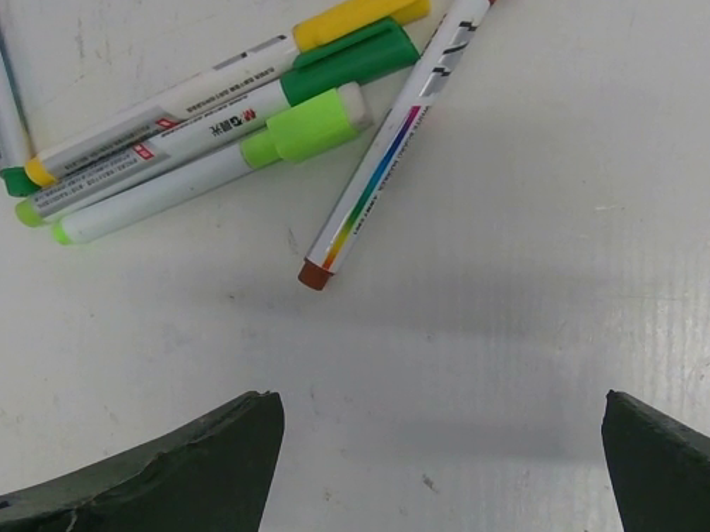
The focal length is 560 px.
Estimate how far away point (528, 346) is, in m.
0.174
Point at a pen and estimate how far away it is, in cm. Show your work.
Pixel: (266, 62)
Endpoints: (219, 64), (234, 97)
Size in pixels = √((234 - 219)² + (97 - 64)²) = 36 px
True size ≈ 1.1 cm
Depth = focal length · true size / size in pixels = 560 · 1.1 / 36 = 17.1 cm
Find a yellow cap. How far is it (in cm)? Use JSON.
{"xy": [350, 20], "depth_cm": 15.8}
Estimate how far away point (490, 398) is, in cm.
17.7
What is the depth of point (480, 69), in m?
0.167
